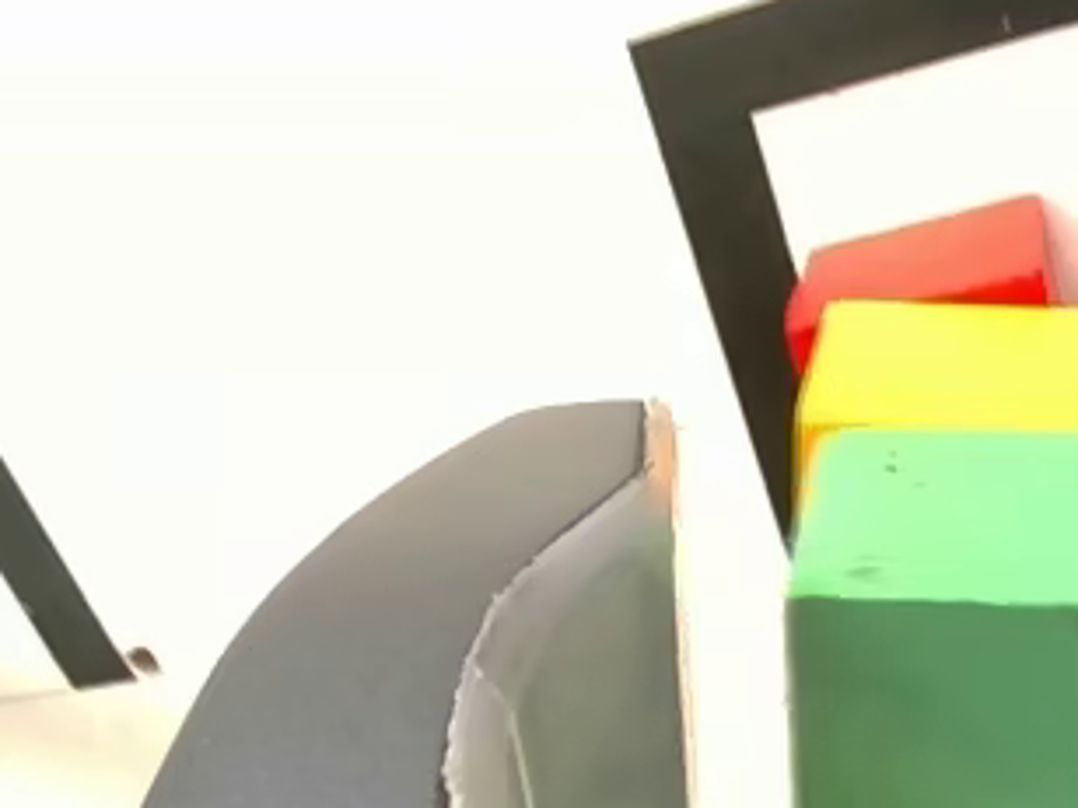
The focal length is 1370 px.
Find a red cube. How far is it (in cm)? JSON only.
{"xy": [978, 253], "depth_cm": 22.2}
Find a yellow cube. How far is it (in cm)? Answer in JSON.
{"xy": [894, 365], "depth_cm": 19.1}
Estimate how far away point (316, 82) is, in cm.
25.2
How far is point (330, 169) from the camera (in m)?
0.260
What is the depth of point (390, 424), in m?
0.286
